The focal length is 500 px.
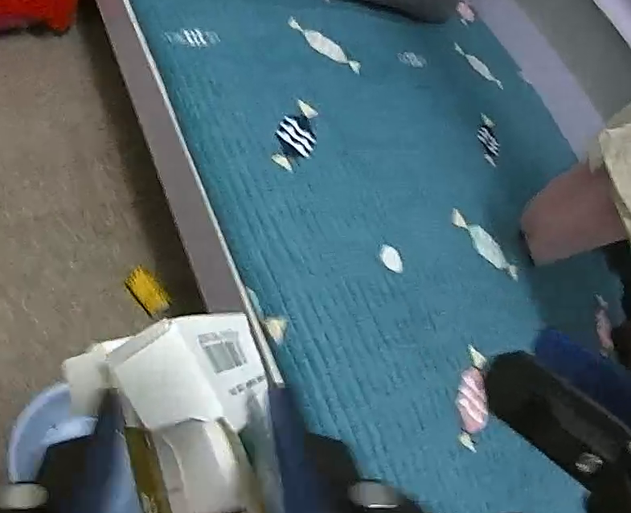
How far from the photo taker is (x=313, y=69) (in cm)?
89.6

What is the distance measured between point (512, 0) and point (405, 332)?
4.144 feet

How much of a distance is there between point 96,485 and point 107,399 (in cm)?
3.0

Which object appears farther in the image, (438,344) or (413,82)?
(413,82)

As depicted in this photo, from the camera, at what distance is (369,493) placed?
8.1 centimetres

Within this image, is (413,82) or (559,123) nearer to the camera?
(413,82)

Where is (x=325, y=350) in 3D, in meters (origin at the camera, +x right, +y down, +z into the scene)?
(0.016, 0.120, 0.636)

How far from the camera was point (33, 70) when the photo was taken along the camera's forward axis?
1.084 metres

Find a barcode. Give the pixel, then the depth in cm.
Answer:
[224, 354], 12.4 cm

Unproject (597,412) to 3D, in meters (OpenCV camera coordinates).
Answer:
(0.071, 0.036, 0.103)

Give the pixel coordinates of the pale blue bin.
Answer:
(48, 439)

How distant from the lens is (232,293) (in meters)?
0.671

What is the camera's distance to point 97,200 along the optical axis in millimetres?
1023

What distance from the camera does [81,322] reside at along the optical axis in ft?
2.931

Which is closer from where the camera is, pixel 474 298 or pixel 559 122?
pixel 474 298

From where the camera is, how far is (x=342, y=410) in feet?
1.999

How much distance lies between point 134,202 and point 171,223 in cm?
9.8

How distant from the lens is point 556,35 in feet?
4.235

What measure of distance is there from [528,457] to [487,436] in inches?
4.65
